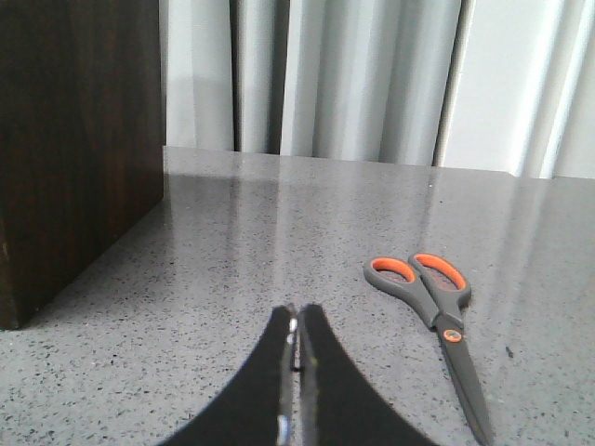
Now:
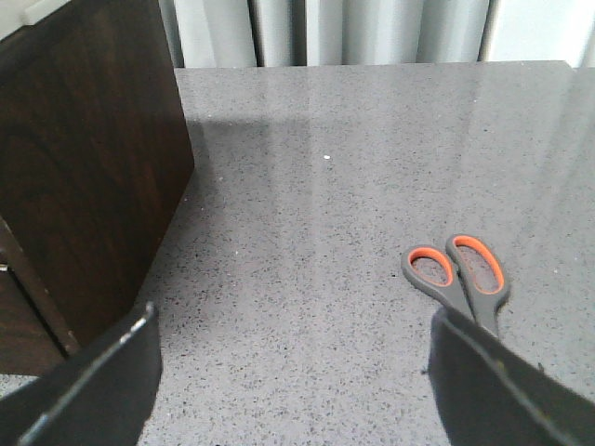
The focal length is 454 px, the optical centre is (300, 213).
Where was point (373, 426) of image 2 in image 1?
hidden
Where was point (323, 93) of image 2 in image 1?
[293, 169]
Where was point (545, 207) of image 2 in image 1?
[500, 249]
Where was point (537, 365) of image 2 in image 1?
[506, 351]
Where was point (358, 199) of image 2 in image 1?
[322, 230]
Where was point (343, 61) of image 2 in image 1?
[313, 155]
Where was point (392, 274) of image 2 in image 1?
[355, 279]
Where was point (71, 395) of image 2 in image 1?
on the gripper
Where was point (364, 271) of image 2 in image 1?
[327, 275]
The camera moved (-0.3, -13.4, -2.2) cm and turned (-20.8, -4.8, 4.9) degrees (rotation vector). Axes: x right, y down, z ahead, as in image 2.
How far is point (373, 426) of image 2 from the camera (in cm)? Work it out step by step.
In image 1: hidden, so can't triangulate
Depth ≈ 28.2 cm
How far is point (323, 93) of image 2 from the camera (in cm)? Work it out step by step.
In image 1: (293, 169)
Lens distortion: small
With the camera's turn undone = (293, 169) rotated by (20.8, 4.8, -4.9) degrees = (321, -13)
Parallax in y = -13 - 93 = -106 px
Pixels from centre = -13 - 213 = -226 px
Depth = (focal length × move down - pixels from centre × move ahead) / parallax = (454 × (-13.4) - (-226) × (-2.2)) / (-106) = (-6083.6 - 497.2) / (-106) = -6580.8 / (-106) = 62.1 cm
